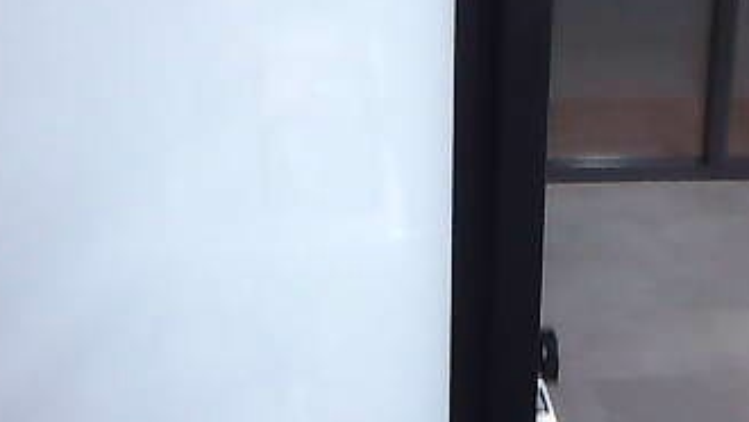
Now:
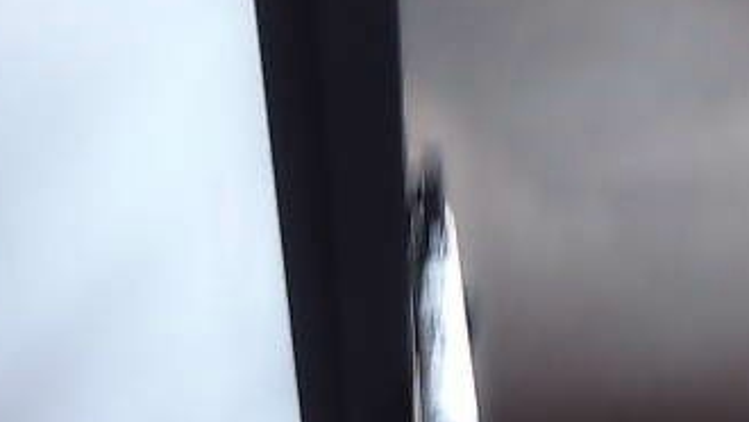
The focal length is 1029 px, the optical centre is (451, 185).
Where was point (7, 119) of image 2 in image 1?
[293, 289]
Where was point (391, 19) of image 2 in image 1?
[544, 232]
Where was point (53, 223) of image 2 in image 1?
[307, 359]
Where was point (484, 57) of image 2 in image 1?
hidden
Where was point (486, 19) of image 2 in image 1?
hidden
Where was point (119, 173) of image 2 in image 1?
[355, 326]
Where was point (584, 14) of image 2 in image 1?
[574, 223]
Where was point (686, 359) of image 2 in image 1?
out of view
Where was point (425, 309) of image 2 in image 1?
out of view
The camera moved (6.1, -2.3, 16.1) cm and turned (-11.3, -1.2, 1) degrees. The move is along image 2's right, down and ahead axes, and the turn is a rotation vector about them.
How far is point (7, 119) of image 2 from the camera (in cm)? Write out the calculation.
Match in image 1: (293, 289)
Lens distortion: small
With the camera's turn undone = (293, 289) rotated by (11.3, 1.2, -1) degrees = (315, 88)
Disparity in x = 315 - 7 = 308 px
Pixels from centre = 315 - 451 = -136 px
Depth = (focal length × move right - pixels from centre × move ahead) / disparity = (1029 × 6.1 - (-136) × 16.1) / 308 = (6276.9 - (-2189.6)) / 308 = 8466.5 / 308 = 27.5 cm
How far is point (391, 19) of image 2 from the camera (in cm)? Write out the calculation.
Match in image 1: (544, 232)
Lens distortion: small
With the camera's turn undone = (544, 232) rotated by (11.3, 1.2, -1) degrees = (566, 26)
Disparity in x = 566 - 391 = 175 px
Pixels from centre = 566 - 451 = 115 px
Depth = (focal length × move right - pixels from centre × move ahead) / disparity = (1029 × 6.1 - 115 × 16.1) / 175 = (6276.9 - 1851.5) / 175 = 4425.4 / 175 = 25.3 cm
